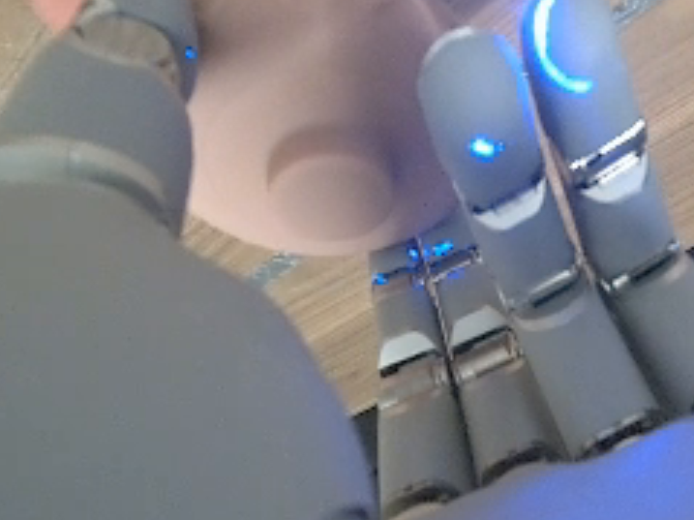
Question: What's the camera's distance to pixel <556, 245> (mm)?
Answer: 111 mm

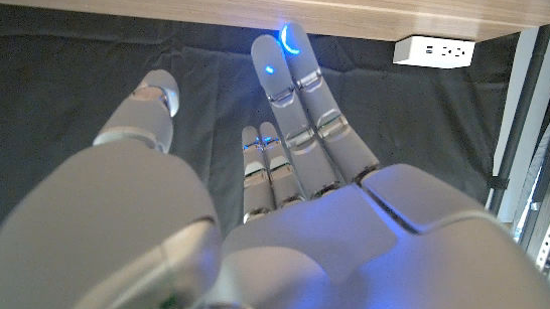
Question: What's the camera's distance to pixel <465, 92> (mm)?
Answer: 503 mm

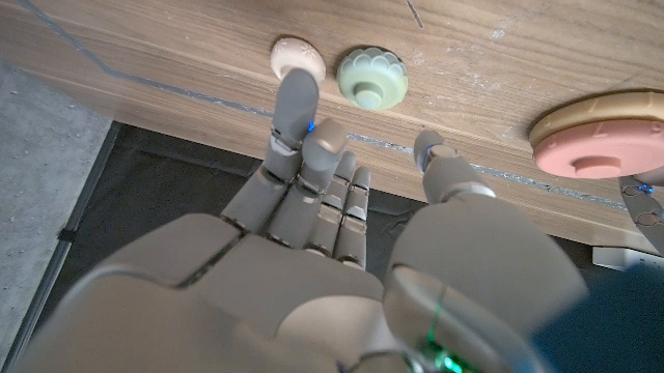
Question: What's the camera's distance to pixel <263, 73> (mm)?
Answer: 249 mm

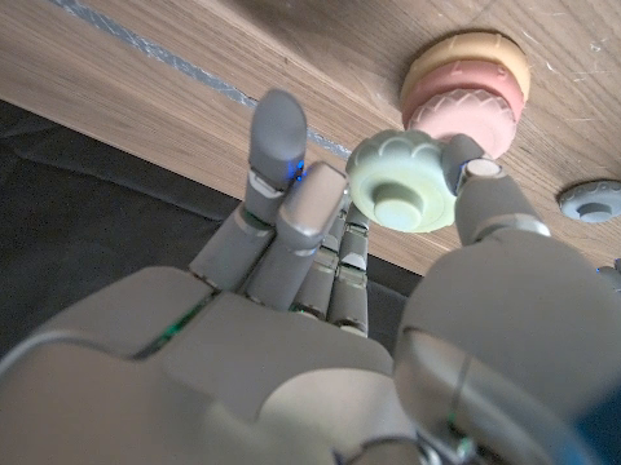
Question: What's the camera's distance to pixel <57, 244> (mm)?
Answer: 424 mm

